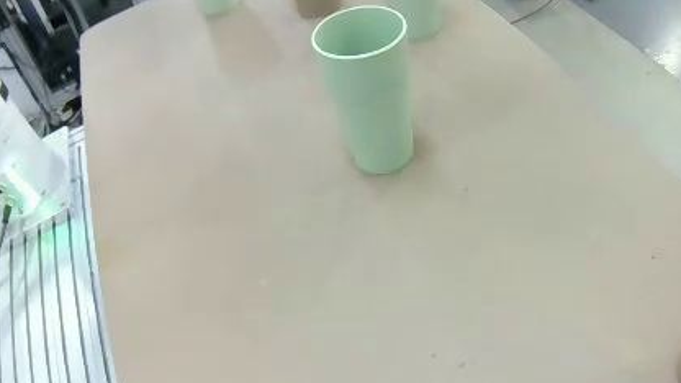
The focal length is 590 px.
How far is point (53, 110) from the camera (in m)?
2.301
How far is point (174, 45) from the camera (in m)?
0.866
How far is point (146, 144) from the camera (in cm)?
72.1
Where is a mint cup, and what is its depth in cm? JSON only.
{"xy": [367, 74], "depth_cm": 50.5}
